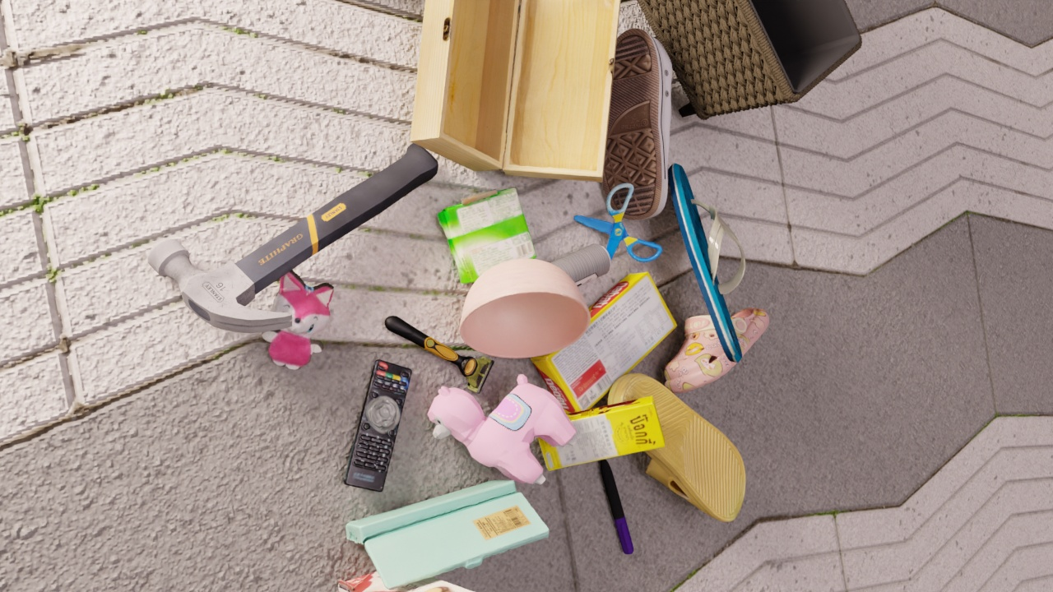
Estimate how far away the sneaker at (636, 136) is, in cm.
102.2
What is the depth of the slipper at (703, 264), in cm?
100.0
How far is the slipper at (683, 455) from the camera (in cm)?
100.8
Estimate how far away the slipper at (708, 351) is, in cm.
105.2
